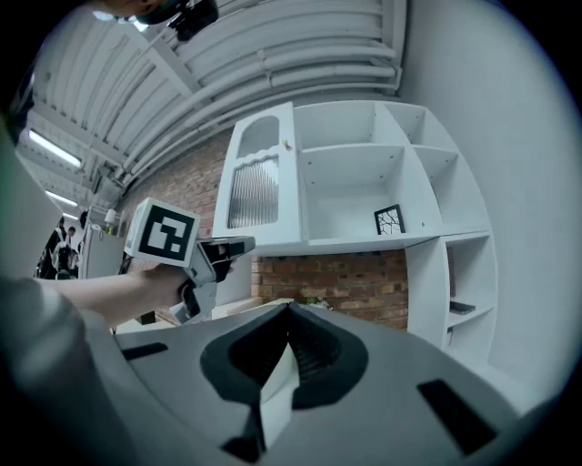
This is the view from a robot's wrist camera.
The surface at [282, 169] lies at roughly 39.6 centimetres from the camera.
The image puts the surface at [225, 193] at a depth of 44.2 centimetres.
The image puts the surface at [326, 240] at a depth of 34.4 centimetres.
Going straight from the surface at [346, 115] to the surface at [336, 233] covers 58.6 centimetres.
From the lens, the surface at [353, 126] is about 58.1 centimetres away.
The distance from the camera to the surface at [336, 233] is 57.4 centimetres.
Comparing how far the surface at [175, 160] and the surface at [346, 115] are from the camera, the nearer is the surface at [346, 115].
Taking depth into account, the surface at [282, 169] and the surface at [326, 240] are 24.9 centimetres apart.
